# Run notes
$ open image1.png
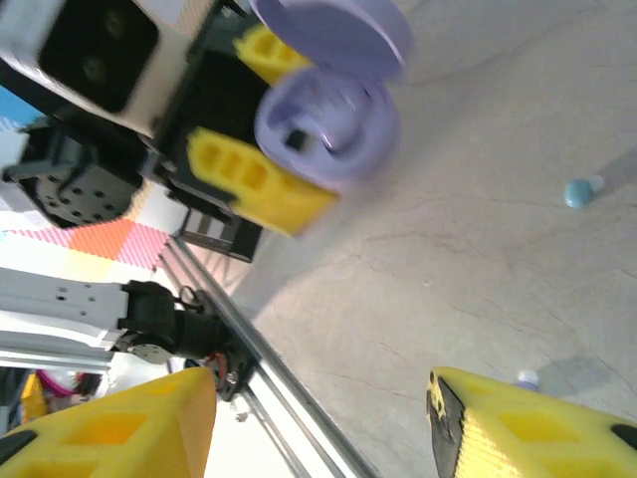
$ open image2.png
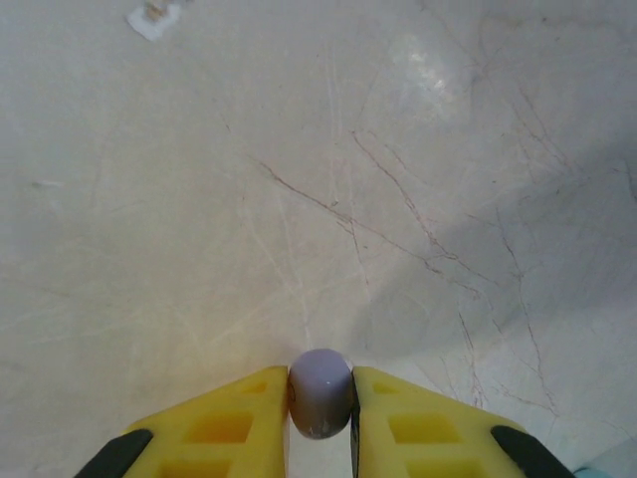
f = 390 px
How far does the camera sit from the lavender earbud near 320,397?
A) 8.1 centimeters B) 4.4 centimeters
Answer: A) 8.1 centimeters
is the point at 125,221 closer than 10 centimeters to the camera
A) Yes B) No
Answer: A) Yes
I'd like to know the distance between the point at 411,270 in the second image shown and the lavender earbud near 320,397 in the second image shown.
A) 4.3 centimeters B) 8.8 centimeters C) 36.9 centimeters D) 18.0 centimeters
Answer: A) 4.3 centimeters
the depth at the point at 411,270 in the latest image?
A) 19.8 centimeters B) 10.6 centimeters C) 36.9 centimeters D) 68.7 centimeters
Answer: B) 10.6 centimeters
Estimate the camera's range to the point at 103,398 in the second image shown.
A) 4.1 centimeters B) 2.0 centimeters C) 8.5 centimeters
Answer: C) 8.5 centimeters
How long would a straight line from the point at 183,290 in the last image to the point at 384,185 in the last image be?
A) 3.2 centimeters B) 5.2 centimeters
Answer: B) 5.2 centimeters
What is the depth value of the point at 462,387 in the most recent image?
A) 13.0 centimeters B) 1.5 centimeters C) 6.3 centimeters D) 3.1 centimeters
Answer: A) 13.0 centimeters
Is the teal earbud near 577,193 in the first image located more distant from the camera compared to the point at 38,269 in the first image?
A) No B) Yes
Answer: A) No
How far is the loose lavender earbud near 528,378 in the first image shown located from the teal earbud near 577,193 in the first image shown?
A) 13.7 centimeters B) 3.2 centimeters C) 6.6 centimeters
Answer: A) 13.7 centimeters
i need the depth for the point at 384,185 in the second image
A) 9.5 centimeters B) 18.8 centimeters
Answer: A) 9.5 centimeters
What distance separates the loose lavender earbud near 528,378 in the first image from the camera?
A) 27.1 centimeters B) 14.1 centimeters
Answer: A) 27.1 centimeters
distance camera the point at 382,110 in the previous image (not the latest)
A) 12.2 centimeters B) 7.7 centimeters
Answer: A) 12.2 centimeters
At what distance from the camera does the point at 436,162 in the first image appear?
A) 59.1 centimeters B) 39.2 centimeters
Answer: B) 39.2 centimeters
